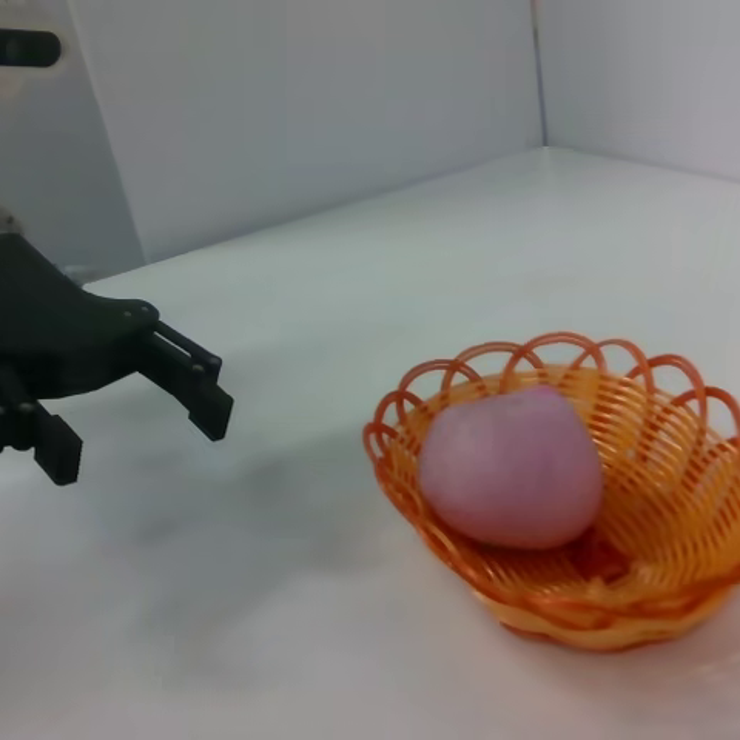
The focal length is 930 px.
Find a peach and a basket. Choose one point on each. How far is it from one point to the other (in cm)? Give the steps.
Peach: pixel (511, 467), depth ≈ 30.4 cm
Basket: pixel (703, 540), depth ≈ 30.1 cm
Gap across the image ≈ 6.4 cm
Depth gap = 30.4 - 30.1 = 0.3 cm
Distance = √(gap across the image² + depth gap²) = √(6.4² + 0.3²) = 6.4 cm
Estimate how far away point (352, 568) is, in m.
0.352
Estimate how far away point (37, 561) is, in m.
0.406
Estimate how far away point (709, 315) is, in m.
0.484
